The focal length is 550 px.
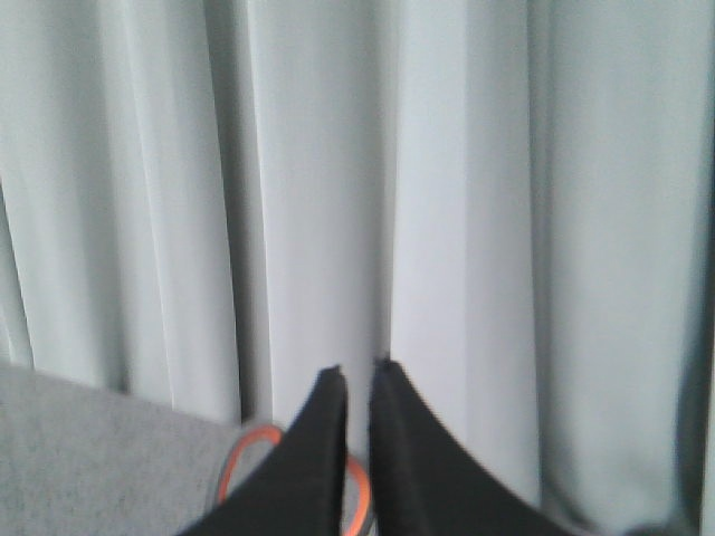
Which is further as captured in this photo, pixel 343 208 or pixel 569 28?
pixel 343 208

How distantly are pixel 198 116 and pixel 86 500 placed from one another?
0.321m

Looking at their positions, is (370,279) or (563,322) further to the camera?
(370,279)

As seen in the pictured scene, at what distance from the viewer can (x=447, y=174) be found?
1.307 feet

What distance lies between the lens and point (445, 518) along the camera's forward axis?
0.202ft

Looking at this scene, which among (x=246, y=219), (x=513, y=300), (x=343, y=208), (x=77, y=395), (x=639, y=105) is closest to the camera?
(x=639, y=105)

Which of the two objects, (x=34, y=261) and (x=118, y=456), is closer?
(x=118, y=456)

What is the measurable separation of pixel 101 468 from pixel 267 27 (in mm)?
385

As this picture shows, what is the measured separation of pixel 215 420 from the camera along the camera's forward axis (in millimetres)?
541

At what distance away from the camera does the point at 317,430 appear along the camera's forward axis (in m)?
0.084

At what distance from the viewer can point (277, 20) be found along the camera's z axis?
419 mm

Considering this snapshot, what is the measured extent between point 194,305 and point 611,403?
372 millimetres

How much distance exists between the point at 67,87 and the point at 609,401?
562 millimetres

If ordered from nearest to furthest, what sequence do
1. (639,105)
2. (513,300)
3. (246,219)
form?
(639,105) → (513,300) → (246,219)

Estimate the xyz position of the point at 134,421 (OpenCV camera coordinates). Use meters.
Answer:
(-0.218, 0.159, 0.530)

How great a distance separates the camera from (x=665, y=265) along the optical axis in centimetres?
39.2

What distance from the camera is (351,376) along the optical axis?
0.501 metres

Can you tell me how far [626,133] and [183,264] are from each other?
0.382 meters

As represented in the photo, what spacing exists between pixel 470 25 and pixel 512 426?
30.4 cm

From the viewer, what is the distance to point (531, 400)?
0.445m

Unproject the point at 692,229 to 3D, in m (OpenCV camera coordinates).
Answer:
(0.227, -0.019, 0.379)

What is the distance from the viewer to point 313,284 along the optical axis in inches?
18.99

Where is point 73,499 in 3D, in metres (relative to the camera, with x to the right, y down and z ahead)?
(-0.223, 0.189, 0.427)
